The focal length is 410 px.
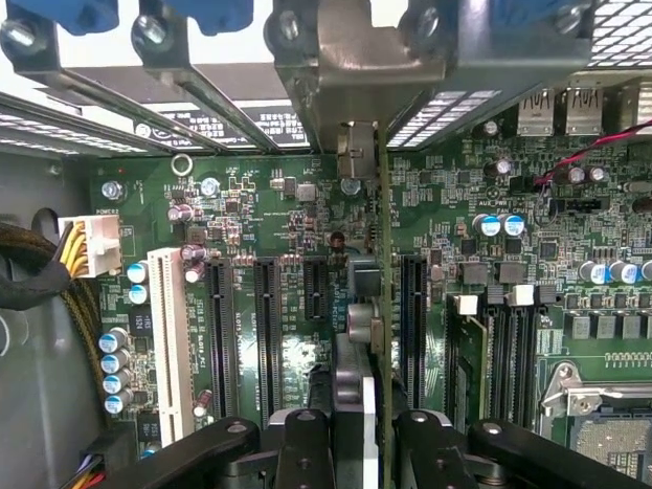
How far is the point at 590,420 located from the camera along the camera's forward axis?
0.177 m

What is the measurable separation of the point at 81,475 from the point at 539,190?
205 millimetres

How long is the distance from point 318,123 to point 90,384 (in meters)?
0.155

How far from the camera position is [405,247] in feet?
0.569

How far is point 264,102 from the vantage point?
0.300ft

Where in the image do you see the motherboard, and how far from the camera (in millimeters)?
(255, 205), 172 millimeters

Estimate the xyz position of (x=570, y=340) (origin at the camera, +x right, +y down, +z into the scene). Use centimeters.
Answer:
(10.6, 4.2, 17.6)

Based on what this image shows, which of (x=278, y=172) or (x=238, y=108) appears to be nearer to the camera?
(x=238, y=108)

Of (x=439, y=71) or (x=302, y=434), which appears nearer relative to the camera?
(x=439, y=71)

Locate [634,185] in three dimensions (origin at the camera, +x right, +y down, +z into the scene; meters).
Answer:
(0.127, -0.024, 0.167)

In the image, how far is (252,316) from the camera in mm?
177

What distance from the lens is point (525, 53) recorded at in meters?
0.061

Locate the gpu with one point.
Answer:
[362,311]

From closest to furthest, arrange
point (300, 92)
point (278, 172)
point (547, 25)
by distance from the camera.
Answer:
1. point (547, 25)
2. point (300, 92)
3. point (278, 172)

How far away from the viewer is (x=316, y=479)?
7.5cm

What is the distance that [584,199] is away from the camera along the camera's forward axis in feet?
0.536

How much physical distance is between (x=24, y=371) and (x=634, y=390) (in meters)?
0.242

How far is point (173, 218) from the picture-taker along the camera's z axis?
0.163 metres

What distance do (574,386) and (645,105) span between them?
0.115 meters
